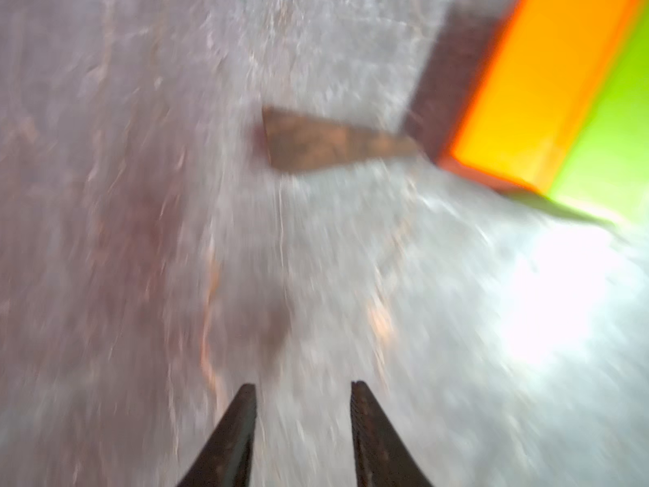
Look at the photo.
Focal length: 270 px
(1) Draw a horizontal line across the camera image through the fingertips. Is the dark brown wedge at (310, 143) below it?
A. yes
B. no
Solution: B. no
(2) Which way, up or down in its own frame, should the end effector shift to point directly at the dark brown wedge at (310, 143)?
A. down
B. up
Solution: B. up
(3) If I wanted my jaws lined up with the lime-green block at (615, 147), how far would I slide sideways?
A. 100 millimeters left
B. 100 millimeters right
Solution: B. 100 millimeters right
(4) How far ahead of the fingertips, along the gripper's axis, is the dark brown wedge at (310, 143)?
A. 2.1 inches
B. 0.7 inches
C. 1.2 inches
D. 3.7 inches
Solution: A. 2.1 inches
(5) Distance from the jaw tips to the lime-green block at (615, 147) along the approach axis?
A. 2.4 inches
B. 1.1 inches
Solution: B. 1.1 inches
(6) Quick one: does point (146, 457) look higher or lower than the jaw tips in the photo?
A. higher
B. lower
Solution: B. lower
